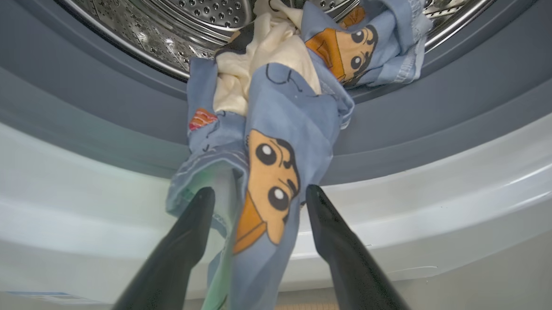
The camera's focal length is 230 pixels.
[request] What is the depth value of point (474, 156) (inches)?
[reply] 5.5 inches
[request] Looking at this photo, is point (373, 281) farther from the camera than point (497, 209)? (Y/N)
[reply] N
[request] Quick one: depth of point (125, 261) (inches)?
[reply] 6.4 inches
